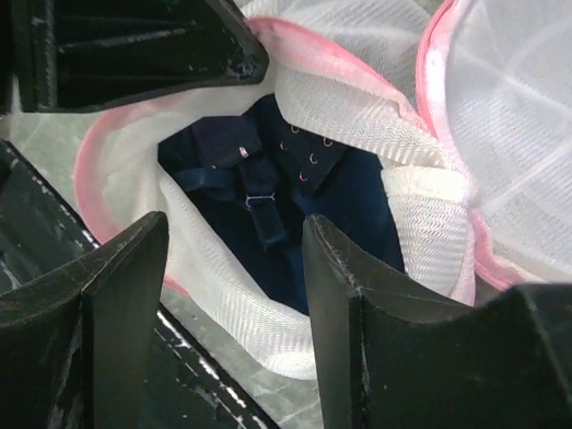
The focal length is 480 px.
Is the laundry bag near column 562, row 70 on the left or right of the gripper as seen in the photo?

right

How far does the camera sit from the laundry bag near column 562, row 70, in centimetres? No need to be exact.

20

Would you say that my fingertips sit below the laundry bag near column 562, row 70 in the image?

yes

